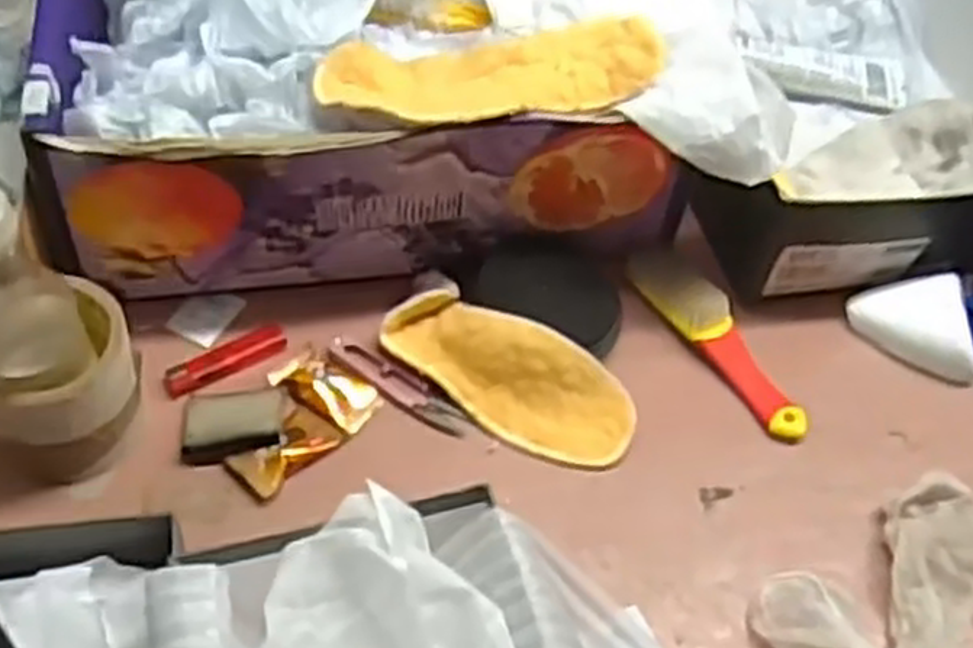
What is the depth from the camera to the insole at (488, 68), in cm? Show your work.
Edge pixels: (312, 93), (665, 59)
Actual size across the view ≈ 20.8 cm
Size in the image = √((665 - 312)² + (93 - 59)²) = 355 px
Focal length ≈ 1110 px
Distance from the camera = focal length × actual size / size in the image = 1110 × 20.8 / 355 = 65.0 cm
